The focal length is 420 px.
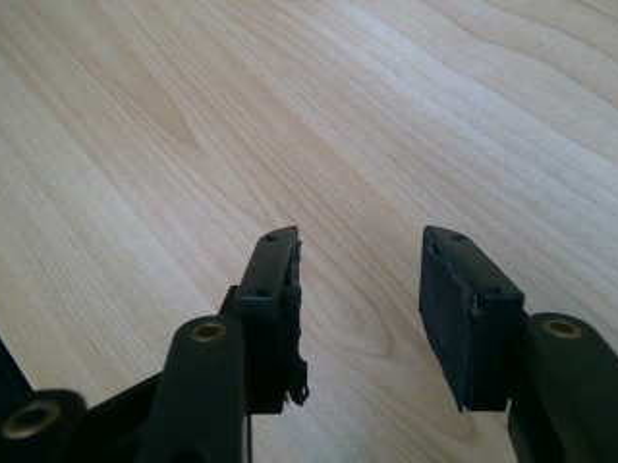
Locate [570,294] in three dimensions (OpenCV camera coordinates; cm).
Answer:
(8.6, 2.1, 13.4)

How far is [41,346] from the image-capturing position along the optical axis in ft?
0.594

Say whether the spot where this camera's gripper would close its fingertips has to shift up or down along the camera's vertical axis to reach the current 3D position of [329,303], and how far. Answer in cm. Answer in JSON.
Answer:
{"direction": "down", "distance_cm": 2.0}

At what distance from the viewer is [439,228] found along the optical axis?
101mm

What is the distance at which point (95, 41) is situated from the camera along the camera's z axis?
0.679 ft

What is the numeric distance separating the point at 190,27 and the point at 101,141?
0.066 m

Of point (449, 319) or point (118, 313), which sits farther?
point (118, 313)

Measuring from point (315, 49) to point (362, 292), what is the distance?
10.3 centimetres

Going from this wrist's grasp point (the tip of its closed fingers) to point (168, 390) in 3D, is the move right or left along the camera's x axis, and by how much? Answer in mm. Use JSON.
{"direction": "left", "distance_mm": 32}

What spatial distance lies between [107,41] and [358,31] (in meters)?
0.122

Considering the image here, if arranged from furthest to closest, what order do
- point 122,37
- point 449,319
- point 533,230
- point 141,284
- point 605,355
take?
point 122,37
point 141,284
point 533,230
point 449,319
point 605,355

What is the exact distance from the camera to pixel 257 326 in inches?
2.92

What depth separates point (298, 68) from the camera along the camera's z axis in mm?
176

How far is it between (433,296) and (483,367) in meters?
0.024

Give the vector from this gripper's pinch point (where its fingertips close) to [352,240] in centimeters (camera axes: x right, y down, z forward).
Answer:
(0.3, -0.3, 4.4)

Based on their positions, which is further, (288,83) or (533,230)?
(288,83)

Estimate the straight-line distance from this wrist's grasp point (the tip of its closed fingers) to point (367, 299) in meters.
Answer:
0.043

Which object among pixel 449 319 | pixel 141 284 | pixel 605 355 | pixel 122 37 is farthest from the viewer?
pixel 122 37

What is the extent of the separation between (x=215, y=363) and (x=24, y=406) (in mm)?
25

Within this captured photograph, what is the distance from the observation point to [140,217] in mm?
181

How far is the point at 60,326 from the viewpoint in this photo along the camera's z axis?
0.592ft

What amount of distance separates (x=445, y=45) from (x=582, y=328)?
130 mm

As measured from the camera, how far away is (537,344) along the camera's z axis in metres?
0.064

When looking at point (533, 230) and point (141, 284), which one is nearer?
point (533, 230)

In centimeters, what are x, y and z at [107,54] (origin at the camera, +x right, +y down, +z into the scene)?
(-9.6, -8.4, 20.3)

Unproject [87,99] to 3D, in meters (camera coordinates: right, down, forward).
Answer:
(-0.104, -0.062, 0.201)

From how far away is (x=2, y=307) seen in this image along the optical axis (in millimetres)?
190
